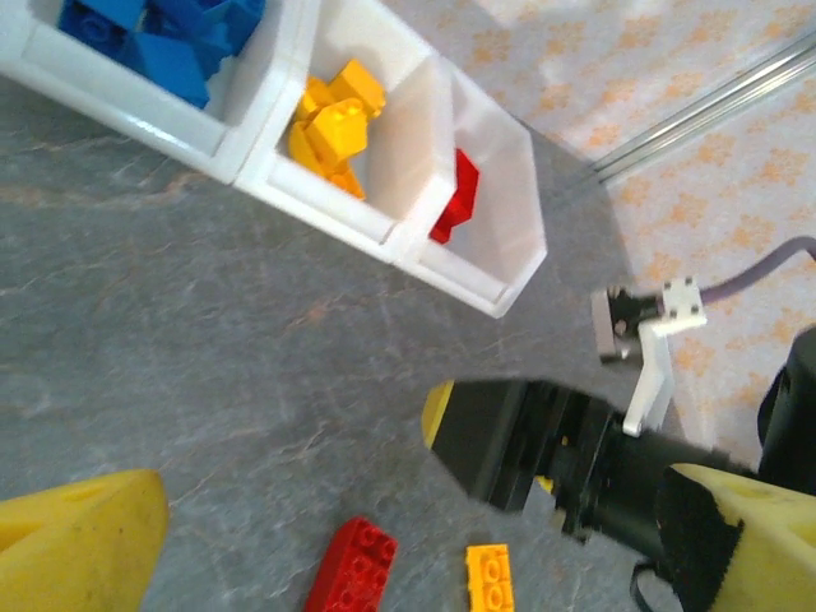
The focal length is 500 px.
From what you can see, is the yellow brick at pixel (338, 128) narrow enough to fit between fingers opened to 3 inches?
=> Yes.
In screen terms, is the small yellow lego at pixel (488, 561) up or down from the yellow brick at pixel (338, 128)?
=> Down.
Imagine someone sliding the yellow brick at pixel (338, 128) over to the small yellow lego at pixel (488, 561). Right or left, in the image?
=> Right.
